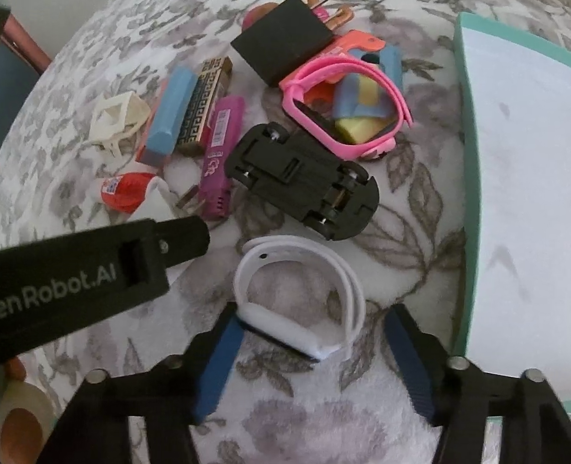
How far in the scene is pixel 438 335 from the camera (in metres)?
0.11

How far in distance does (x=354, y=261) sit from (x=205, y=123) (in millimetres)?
117

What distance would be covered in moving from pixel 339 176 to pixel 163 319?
0.12 metres

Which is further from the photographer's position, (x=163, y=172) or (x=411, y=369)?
(x=163, y=172)

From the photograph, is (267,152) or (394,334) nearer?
(394,334)

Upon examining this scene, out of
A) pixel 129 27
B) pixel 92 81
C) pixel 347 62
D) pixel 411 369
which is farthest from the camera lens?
pixel 129 27

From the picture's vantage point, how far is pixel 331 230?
11.1 cm

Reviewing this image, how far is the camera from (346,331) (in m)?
0.11

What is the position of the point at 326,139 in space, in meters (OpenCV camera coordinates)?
(0.019, -0.045, 0.129)

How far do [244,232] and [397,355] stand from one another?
0.09 m

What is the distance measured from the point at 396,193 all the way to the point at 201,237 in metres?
0.10

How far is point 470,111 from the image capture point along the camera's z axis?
0.338ft

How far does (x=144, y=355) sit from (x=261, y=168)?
127 millimetres

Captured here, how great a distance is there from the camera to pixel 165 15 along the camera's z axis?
0.866ft

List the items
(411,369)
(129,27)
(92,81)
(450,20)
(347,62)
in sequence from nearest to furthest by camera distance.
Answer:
1. (411,369)
2. (347,62)
3. (450,20)
4. (92,81)
5. (129,27)

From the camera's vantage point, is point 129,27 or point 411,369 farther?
point 129,27

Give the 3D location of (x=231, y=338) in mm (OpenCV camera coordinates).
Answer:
(-21, 40, 101)

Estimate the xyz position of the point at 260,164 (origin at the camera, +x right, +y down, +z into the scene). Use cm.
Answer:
(-1.1, -3.0, 12.4)

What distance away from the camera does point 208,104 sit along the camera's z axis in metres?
0.16

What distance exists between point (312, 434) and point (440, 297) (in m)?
0.09

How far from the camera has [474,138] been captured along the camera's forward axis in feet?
0.32

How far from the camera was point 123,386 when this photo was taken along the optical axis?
0.07m

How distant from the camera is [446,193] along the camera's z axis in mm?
123
